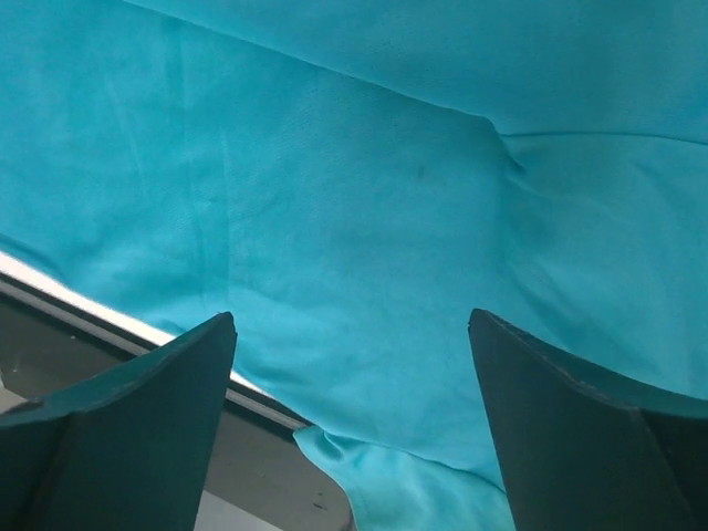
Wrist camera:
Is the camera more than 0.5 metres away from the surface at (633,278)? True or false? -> false
